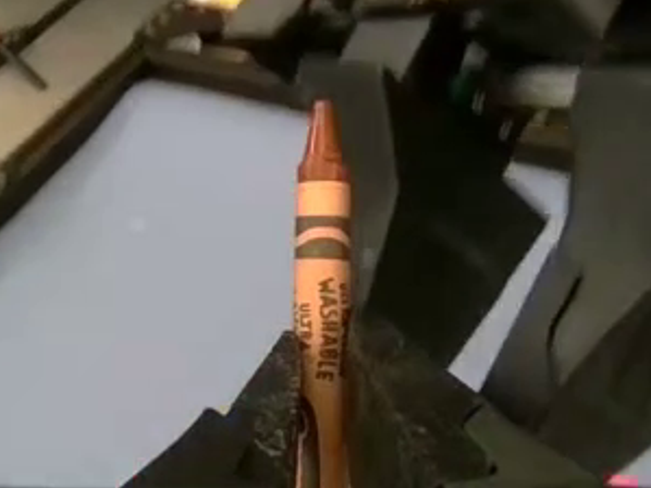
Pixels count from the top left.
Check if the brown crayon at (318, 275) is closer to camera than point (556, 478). No.
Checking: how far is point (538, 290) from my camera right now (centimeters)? Around 10.3 cm.
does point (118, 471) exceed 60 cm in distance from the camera No.
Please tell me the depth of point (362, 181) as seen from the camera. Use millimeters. Around 134 mm.
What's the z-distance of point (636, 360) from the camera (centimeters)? Around 10.2 cm.
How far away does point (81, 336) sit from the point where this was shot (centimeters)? Around 31.3 cm.
